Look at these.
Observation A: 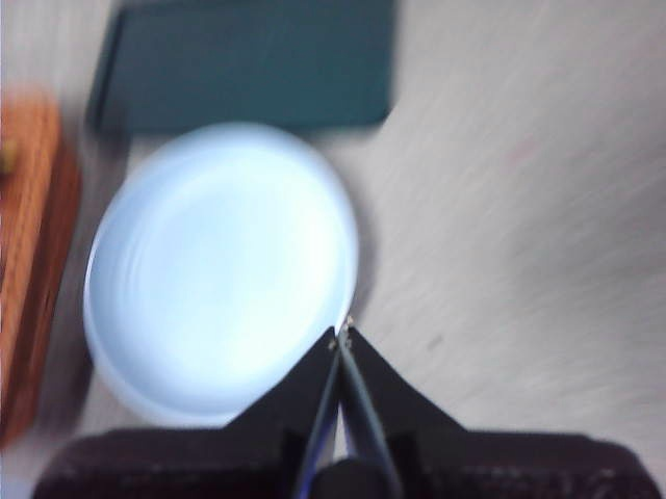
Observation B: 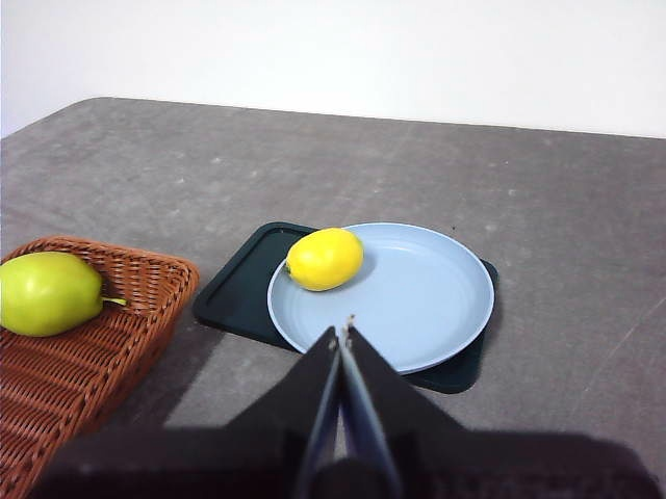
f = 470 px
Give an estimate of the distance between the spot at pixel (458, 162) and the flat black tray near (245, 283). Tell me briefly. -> approx 358mm
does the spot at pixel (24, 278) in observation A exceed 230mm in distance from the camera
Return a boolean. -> True
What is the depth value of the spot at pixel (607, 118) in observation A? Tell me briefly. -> The depth is 277mm.
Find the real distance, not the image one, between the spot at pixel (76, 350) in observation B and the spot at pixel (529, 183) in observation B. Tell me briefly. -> They're about 535mm apart.
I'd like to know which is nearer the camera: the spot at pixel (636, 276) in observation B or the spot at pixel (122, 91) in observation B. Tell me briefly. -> Closer: the spot at pixel (636, 276) in observation B
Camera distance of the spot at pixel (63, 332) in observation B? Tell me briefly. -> About 424mm from the camera.
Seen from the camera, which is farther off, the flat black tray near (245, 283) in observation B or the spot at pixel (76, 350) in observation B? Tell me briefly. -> The flat black tray near (245, 283) in observation B.
